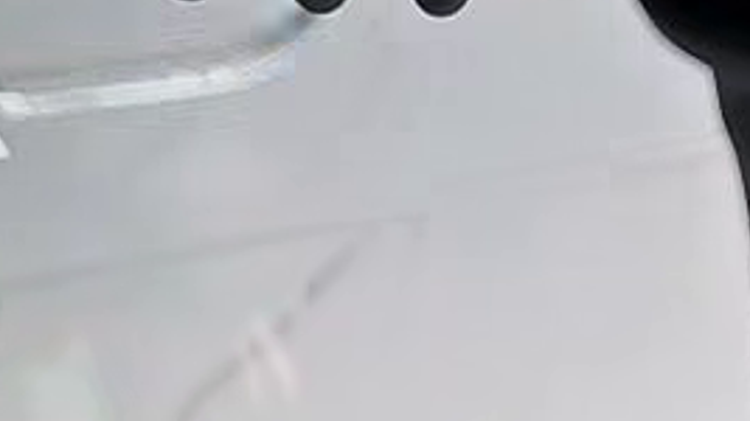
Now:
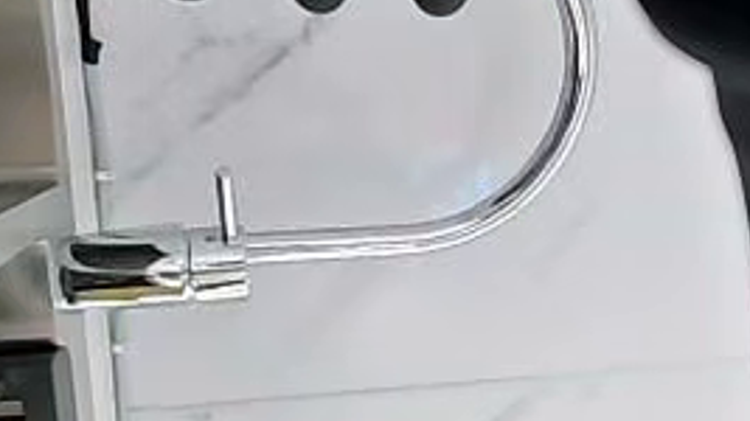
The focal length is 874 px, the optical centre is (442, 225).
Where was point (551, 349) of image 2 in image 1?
[393, 181]
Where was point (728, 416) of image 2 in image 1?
[579, 232]
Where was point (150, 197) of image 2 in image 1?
out of view
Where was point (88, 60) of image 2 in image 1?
out of view
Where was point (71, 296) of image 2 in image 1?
out of view
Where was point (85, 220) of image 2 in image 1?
out of view
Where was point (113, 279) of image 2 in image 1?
out of view
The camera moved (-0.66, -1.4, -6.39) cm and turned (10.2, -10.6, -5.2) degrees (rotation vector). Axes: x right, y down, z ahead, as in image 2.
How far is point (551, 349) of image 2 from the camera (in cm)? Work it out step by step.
In image 1: (393, 181)
Lens distortion: small
Corrected for the turn = (393, 181) rotated by (-10.2, 10.6, 5.2) degrees = (553, 341)
Shift in y = 341 - 349 = -8 px, too small to triangulate
Estimated depth ≈ 63.9 cm
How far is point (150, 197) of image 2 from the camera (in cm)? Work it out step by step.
In image 1: out of view, so can't triangulate
Estimated depth ≈ 58.0 cm
